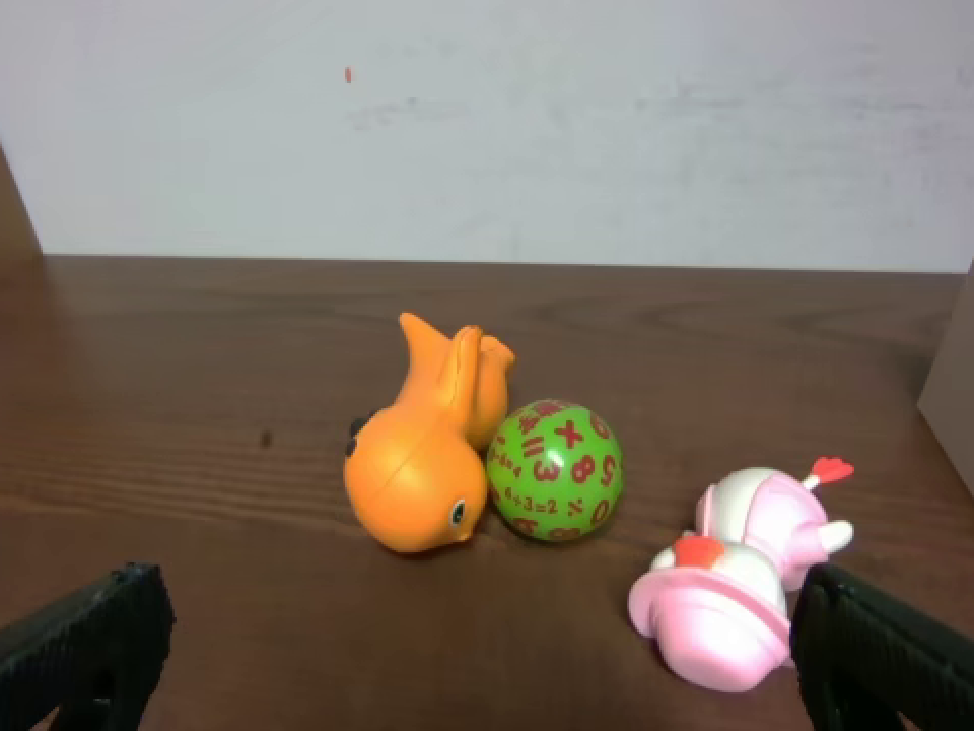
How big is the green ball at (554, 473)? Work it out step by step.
Physical span ≈ 6.5 cm
Edges: (554, 401), (554, 541)
Span in the image = 541 - 401 = 140 px
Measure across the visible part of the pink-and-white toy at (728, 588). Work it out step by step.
Physical span ≈ 9.7 cm
Edges: (683, 677), (787, 475)
Span in the image = sqrt((787 - 683)^2 + (677 - 475)^2) = 227 px
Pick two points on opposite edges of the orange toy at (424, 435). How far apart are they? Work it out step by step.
Physical span ≈ 6.2 cm
Edges: (357, 420), (480, 449)
Span in the image = sqrt((480 - 357)^2 + (449 - 420)^2) = 126 px
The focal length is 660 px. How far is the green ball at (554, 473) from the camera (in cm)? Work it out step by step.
Distance = focal length * physical span / span in the image = 660 * 6.5 / 140 = 30.6 cm
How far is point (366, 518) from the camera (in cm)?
30.1
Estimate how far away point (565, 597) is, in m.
0.300
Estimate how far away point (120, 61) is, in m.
0.597
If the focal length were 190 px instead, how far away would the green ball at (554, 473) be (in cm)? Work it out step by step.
Distance = focal length * physical span / span in the image = 190 * 6.5 / 140 = 8.8 cm
